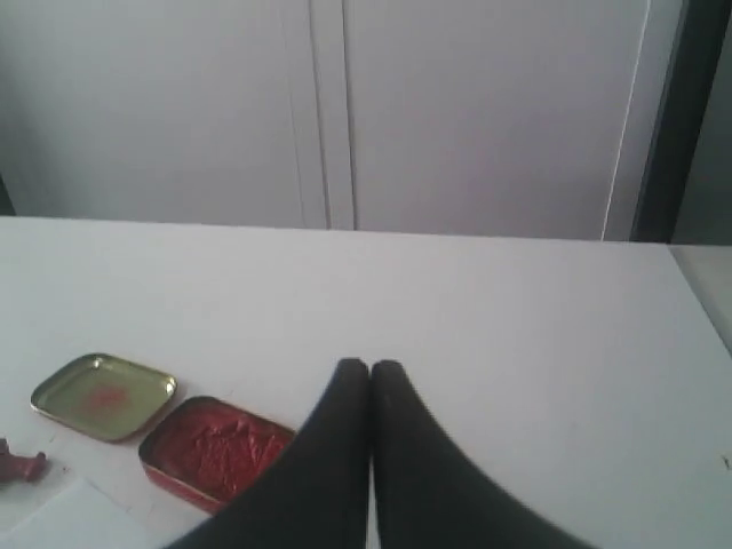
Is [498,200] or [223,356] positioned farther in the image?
[498,200]

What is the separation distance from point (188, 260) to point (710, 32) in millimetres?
795

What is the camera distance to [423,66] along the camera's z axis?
89.8cm

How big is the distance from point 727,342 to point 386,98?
592 mm

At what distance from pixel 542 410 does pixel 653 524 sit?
0.128 m

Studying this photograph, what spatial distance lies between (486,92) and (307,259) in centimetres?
39.6

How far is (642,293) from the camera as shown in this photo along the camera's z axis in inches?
27.13

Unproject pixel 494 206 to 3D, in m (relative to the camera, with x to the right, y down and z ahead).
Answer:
(0.227, -0.073, 0.986)

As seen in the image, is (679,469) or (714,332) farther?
(714,332)

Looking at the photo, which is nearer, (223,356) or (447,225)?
(223,356)

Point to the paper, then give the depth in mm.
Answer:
(69, 518), 448 mm

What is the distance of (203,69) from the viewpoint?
38.12 inches

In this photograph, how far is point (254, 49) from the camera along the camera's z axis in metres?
0.934

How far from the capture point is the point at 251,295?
712 mm

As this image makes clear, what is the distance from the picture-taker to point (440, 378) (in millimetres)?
572

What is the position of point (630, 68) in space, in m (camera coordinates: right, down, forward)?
(0.395, -0.268, 0.846)

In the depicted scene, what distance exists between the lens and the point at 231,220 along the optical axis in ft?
3.618

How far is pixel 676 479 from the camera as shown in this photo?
45.9 centimetres
